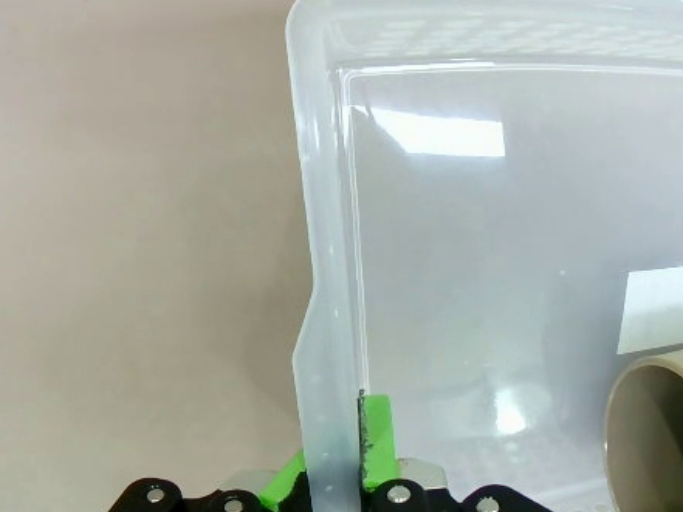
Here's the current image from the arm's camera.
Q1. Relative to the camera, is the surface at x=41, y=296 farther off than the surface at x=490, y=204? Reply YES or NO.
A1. YES

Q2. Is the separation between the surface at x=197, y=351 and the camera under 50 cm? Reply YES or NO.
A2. YES

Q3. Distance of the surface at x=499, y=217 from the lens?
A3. Around 18.6 cm

